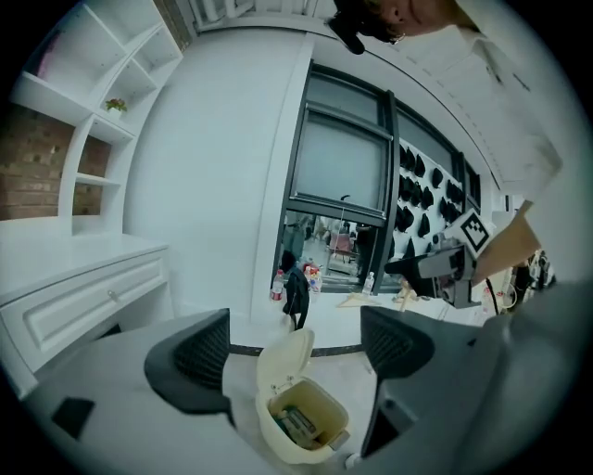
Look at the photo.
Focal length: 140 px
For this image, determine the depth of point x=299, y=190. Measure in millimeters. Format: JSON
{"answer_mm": 1015}

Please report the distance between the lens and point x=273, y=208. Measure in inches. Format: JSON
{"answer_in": 26.6}

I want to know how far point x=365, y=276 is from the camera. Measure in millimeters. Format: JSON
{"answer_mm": 1198}

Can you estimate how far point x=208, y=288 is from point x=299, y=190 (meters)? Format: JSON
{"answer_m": 0.890}

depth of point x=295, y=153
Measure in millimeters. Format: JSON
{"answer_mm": 904}

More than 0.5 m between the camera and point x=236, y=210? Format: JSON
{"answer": true}

